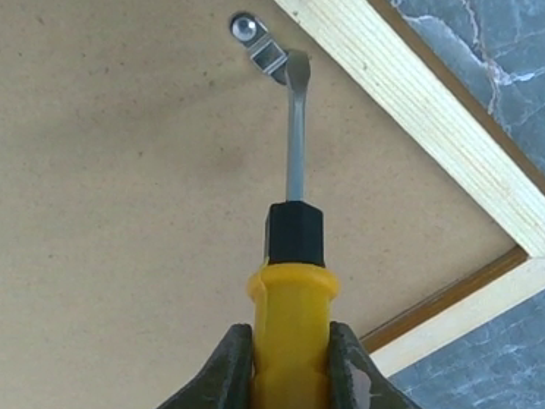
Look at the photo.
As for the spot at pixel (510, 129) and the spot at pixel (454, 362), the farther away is the spot at pixel (454, 362).
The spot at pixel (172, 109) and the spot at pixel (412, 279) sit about 9.6 cm from each other.
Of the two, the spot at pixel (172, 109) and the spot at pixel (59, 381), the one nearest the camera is the spot at pixel (172, 109).
